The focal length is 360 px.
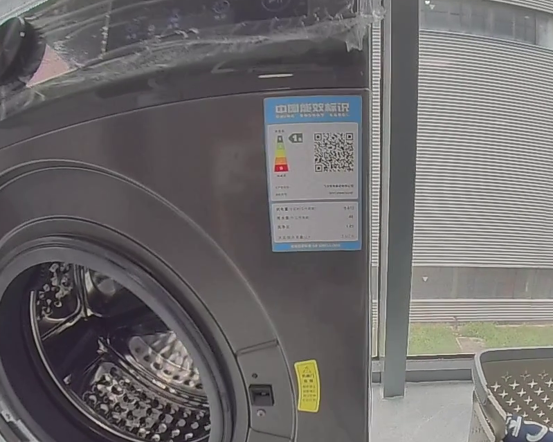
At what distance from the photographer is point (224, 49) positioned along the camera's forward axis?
0.260 metres

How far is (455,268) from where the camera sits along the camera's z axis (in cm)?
100.4

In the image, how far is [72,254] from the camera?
32.3cm

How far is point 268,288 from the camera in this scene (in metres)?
0.288

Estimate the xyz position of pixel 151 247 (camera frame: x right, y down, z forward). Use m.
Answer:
(-0.105, 0.019, 0.309)

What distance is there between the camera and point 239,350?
30.9 centimetres

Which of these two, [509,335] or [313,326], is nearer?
[313,326]

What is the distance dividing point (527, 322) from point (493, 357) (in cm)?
64.1

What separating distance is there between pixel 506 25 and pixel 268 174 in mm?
1016

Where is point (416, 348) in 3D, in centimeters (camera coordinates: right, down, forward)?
(45.3, 40.4, 105.8)

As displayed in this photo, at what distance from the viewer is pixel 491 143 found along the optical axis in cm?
92.9

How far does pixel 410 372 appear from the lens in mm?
994

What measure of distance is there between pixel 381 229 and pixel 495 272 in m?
0.427

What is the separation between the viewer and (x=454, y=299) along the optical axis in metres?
1.020

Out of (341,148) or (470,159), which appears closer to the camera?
(341,148)

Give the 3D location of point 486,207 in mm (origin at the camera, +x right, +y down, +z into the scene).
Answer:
(604, -69, 957)

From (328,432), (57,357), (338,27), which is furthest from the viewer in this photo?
(57,357)

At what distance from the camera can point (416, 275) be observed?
1030 millimetres

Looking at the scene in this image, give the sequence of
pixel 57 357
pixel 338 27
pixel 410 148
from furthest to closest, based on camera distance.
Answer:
pixel 410 148, pixel 57 357, pixel 338 27

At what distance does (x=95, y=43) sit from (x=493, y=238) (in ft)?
3.469

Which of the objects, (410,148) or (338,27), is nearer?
(338,27)

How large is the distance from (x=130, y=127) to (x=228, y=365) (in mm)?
216

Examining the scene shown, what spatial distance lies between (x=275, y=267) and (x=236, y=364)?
0.342 feet
